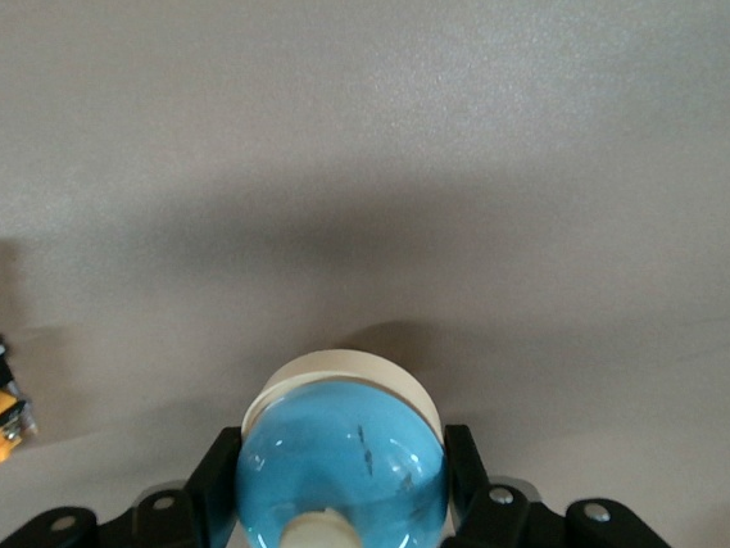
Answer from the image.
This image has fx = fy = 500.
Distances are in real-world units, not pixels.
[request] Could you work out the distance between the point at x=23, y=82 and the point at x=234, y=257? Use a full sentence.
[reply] The Euclidean distance from the point at x=23, y=82 to the point at x=234, y=257 measures 3.4 inches.
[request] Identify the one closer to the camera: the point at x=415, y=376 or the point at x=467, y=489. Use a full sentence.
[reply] From the camera's viewpoint, the closer of the point at x=415, y=376 and the point at x=467, y=489 is the point at x=467, y=489.
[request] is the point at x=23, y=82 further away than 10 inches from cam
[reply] nope
